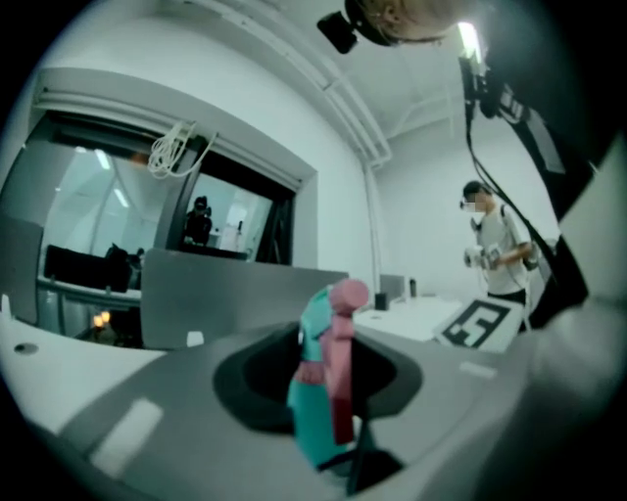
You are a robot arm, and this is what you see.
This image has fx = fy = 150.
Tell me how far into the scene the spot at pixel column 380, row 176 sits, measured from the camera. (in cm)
Around 215.1 centimetres

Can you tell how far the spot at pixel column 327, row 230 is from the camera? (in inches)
Around 40.1 inches

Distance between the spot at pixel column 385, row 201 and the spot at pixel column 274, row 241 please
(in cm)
Around 179.7 centimetres

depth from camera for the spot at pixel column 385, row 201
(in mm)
Around 2054 millimetres

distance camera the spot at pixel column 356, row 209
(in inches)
Around 58.6 inches

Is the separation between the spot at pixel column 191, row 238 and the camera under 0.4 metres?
No

